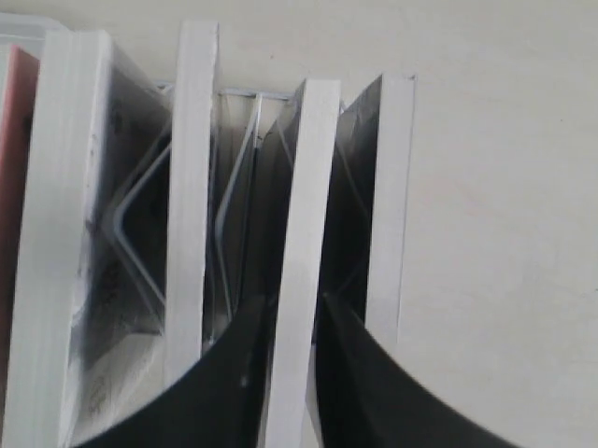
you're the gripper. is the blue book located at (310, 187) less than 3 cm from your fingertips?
nope

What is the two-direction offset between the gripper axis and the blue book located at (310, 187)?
right: 0.5 cm, up: 2.7 cm

